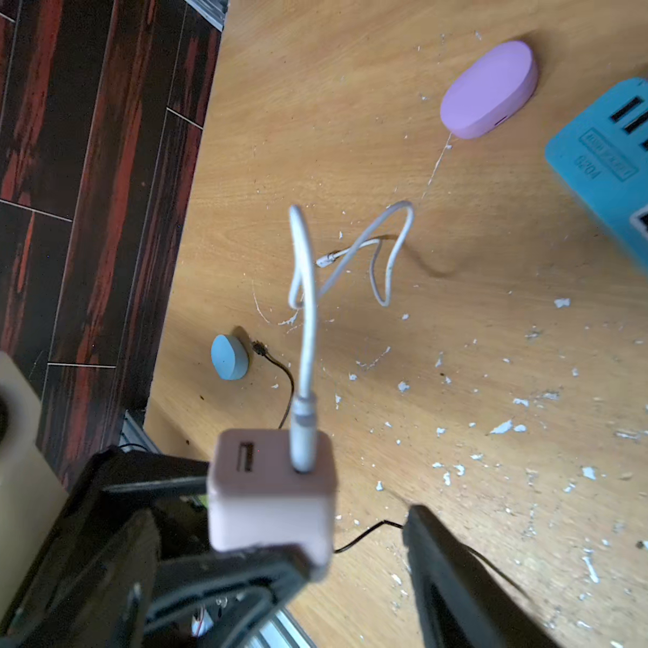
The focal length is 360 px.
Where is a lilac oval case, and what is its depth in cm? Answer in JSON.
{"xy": [493, 88], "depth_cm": 24.9}
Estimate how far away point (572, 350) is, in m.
0.21
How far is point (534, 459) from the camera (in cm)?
22.1
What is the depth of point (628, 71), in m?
0.21
